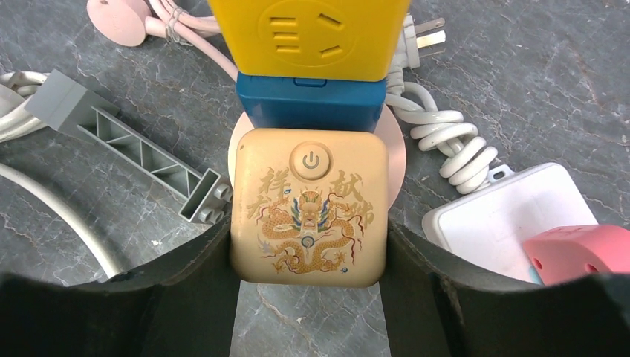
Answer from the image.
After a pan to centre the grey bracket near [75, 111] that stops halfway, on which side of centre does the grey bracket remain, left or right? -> Left.
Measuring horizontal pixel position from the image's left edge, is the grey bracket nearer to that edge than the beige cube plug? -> Yes.
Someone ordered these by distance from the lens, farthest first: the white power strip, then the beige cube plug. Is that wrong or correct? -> Correct.
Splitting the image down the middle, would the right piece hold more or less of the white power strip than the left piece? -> More.
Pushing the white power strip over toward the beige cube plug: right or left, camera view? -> Left.
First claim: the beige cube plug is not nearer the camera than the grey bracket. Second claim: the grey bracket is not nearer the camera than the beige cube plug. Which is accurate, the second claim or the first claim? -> The second claim.
